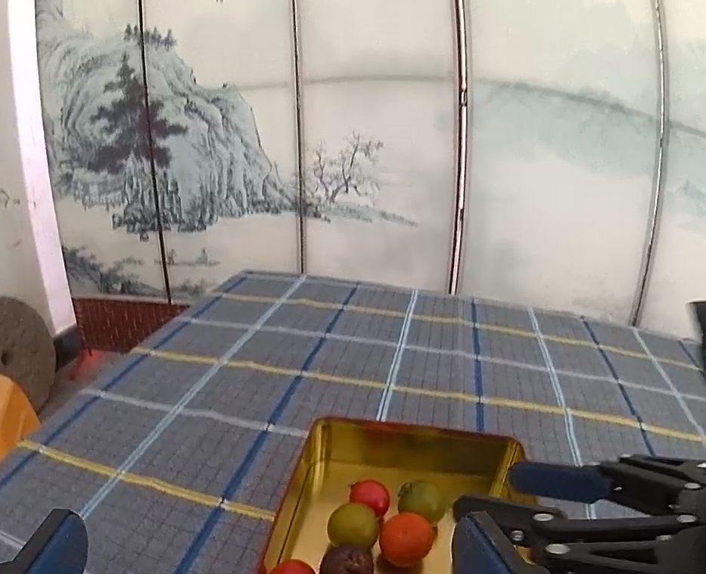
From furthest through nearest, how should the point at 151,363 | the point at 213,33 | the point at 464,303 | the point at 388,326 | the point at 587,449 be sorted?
the point at 213,33
the point at 464,303
the point at 388,326
the point at 151,363
the point at 587,449

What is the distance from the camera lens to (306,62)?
1.209 m

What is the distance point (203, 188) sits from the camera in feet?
4.599

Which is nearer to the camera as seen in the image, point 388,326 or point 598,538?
point 598,538

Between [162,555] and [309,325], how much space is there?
0.424 metres

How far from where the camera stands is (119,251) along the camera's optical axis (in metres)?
1.533

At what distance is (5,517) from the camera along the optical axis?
27.1cm

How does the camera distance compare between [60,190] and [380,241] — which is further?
[60,190]

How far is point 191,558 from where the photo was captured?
0.272 metres

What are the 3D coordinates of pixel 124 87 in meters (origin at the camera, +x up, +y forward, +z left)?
(0.701, 1.314, 0.706)

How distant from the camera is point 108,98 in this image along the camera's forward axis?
1332 mm

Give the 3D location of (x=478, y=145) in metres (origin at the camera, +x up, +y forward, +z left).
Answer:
(0.335, 1.023, -0.297)

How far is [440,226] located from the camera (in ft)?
3.710

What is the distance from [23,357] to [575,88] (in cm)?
189.6

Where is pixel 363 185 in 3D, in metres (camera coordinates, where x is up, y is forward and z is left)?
(0.270, 1.224, -0.034)

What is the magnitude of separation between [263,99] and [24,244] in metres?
1.089

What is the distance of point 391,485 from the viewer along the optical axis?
1.185 ft

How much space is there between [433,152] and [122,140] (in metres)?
1.002

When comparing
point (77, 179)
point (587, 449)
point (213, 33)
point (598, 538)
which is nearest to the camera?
point (598, 538)

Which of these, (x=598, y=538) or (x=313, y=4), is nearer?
(x=598, y=538)

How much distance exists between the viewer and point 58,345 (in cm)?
162.8

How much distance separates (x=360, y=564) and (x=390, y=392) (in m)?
0.256

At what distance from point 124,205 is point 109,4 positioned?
2.450 ft
